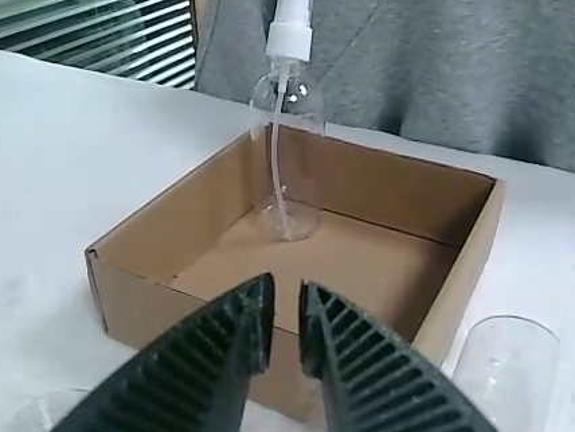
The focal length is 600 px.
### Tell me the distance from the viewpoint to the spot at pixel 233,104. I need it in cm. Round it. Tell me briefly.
Roughly 56 centimetres.

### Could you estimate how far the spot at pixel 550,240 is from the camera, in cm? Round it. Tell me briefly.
Somewhere near 38 centimetres.

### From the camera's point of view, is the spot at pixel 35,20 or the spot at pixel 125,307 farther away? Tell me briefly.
It's the spot at pixel 35,20.

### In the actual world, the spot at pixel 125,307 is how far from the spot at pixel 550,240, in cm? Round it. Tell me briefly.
Close to 26 centimetres.

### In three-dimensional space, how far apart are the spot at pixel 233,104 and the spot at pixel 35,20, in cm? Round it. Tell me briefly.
Estimated: 52 centimetres.

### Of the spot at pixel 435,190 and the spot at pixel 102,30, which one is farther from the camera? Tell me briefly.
The spot at pixel 102,30.

